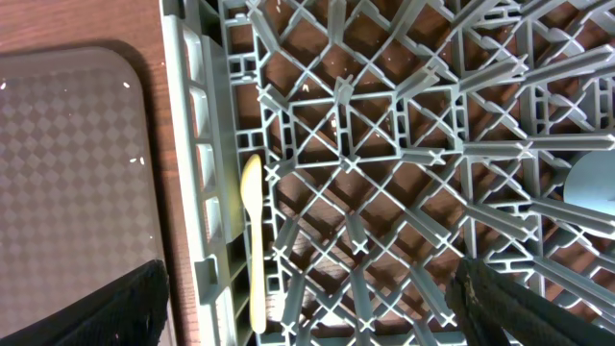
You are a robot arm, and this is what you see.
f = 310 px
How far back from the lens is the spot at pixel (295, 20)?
About 10.6 inches.
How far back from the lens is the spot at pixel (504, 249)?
About 10.8 inches.
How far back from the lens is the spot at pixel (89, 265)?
About 12.5 inches.
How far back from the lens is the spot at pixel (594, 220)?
About 8.0 inches.
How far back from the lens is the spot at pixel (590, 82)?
About 9.9 inches.
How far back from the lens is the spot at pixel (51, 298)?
About 12.7 inches.
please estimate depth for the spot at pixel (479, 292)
About 3.0 inches.
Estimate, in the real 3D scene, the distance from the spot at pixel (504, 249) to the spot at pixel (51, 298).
About 17.7 inches.
